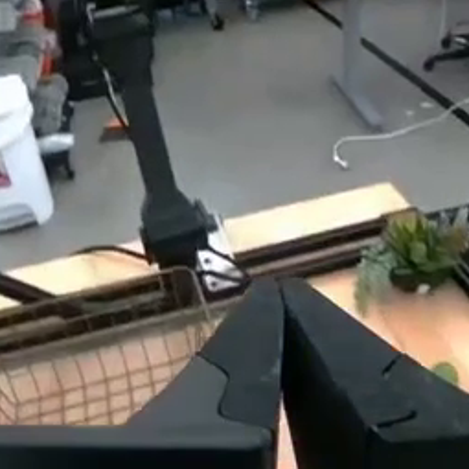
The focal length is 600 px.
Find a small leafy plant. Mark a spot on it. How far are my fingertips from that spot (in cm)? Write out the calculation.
Where the fingertips would meet: at (274, 301), depth ≈ 10.9 cm
Small leafy plant: at (409, 262), depth ≈ 75.3 cm
Forward = object depth - fingertip depth = 75.3 - 10.9 = 64.4 cm
Right of the fingertips ≈ 23.3 cm
Down from the fingertips ≈ 6.0 cm
Total distance = √(forward² + right² + down²) = √(64.4² + 23.3² + 6.0²) = 68.7 cm
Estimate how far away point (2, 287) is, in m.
0.755
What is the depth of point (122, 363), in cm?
76.7
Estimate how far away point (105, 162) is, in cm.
294.6
